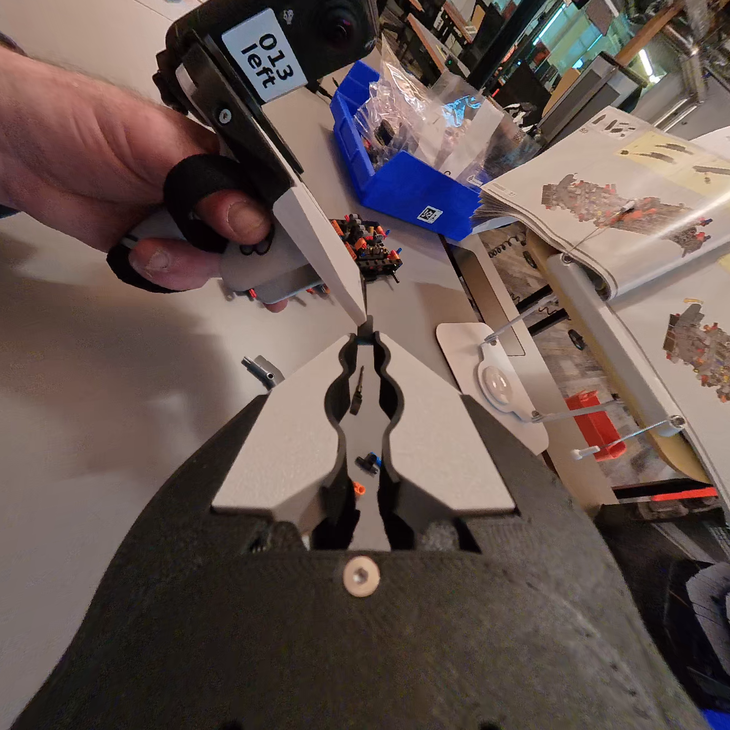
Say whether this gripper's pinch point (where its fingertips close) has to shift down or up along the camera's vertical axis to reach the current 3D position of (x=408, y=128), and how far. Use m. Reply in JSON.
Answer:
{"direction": "up", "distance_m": 0.362}

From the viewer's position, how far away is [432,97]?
0.380m

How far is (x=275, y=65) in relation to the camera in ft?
0.565

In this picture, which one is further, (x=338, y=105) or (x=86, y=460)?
(x=338, y=105)

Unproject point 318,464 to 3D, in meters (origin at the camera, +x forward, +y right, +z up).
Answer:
(0.072, -0.011, -0.023)

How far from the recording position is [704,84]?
15.563ft

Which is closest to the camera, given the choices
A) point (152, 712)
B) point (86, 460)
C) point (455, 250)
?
point (152, 712)

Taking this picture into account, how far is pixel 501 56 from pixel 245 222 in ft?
3.544

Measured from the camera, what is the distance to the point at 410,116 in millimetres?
493

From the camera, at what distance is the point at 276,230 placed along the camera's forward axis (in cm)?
14.6

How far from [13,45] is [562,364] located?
10.570 ft

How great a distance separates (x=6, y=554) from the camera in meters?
0.152

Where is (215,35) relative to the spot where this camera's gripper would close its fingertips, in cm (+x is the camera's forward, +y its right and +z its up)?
(0.3, -7.6, 15.2)

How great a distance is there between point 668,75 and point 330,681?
844.0 centimetres

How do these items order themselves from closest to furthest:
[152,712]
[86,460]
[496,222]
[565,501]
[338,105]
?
1. [152,712]
2. [565,501]
3. [86,460]
4. [496,222]
5. [338,105]

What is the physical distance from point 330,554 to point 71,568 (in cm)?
20.0

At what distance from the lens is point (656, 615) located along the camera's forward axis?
0.401m

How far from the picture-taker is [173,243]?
0.534 feet

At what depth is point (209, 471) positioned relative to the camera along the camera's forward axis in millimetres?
70

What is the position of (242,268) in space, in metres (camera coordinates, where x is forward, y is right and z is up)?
(0.153, -0.061, 0.048)

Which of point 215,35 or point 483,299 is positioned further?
point 483,299

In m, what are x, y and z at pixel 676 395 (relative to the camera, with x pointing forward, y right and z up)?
(0.300, 0.305, -0.030)

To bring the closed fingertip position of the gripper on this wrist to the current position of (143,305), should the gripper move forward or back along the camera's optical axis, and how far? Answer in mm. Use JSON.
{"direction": "forward", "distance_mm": 88}

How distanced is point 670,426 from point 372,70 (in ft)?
2.071

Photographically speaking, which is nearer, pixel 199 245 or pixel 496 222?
pixel 199 245

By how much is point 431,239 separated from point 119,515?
0.581 metres

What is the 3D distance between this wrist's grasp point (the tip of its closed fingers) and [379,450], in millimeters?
183
